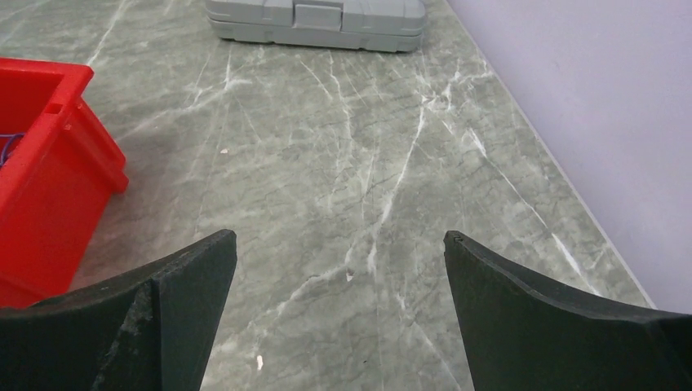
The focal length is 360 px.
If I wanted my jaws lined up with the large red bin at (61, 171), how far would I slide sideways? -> 150 mm left
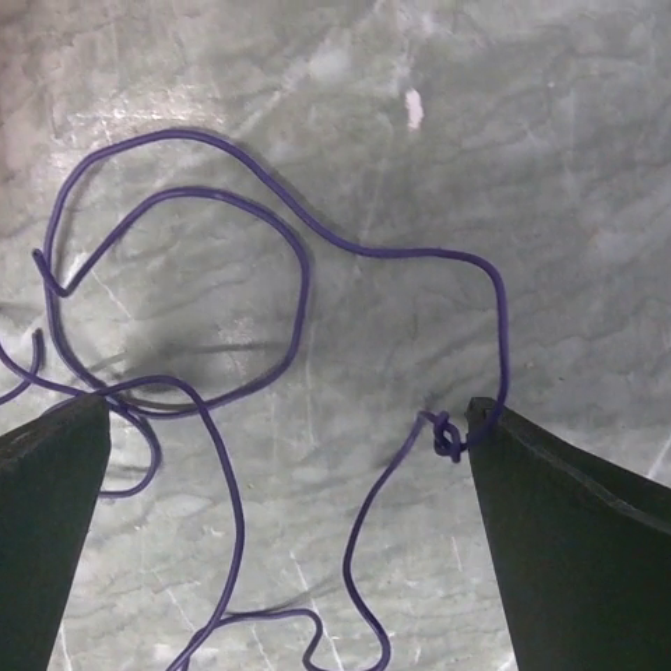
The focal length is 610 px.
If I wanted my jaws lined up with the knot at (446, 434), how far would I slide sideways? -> 42 mm right
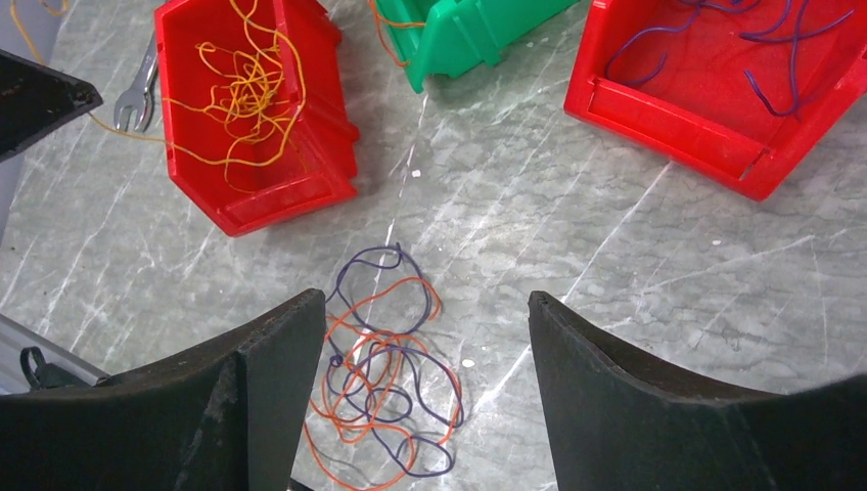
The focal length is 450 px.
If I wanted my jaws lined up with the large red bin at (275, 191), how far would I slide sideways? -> 116 mm left
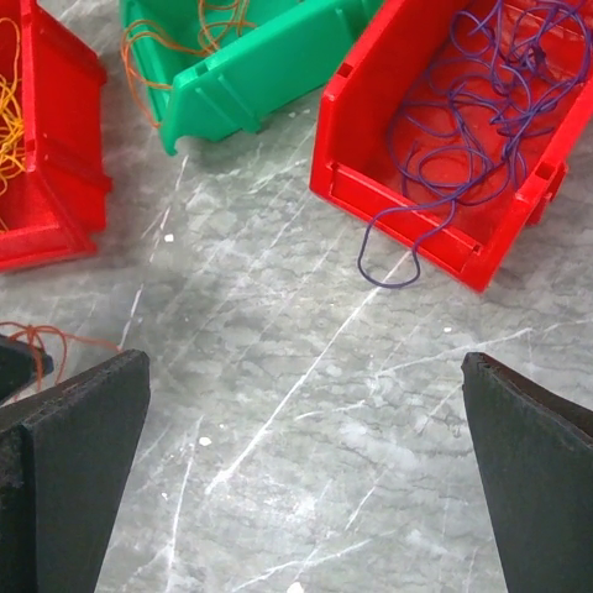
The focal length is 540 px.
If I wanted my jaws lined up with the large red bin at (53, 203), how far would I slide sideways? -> 163 mm left
